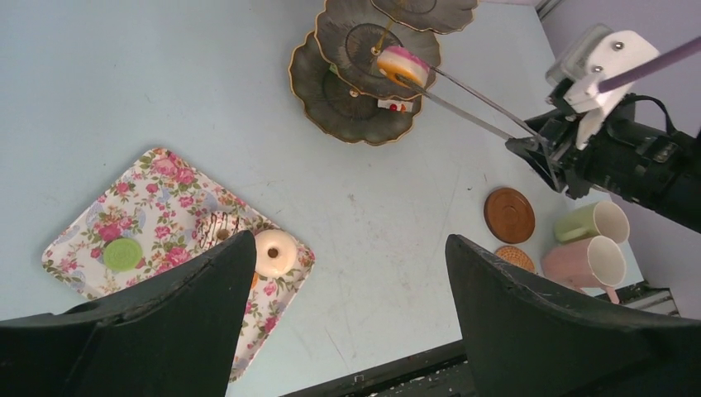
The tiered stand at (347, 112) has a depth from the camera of 64.0 cm.
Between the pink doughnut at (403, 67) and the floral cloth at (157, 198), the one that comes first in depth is the pink doughnut.
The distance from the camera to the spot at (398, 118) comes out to 64.1 cm.
